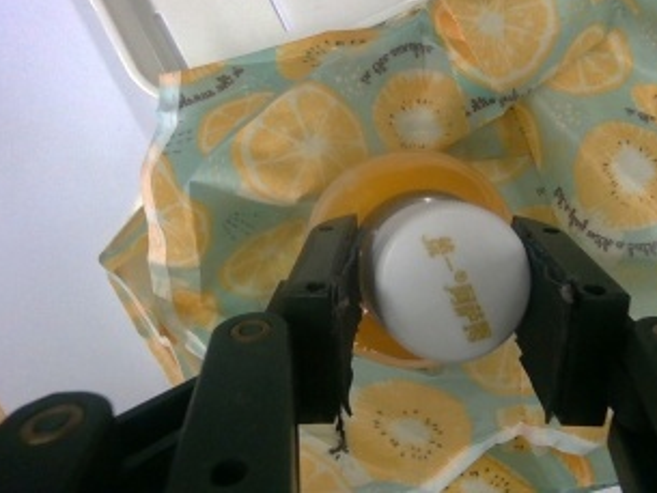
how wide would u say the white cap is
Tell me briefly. A gripper closing on the white cap needs an opening of about 0.032 m.
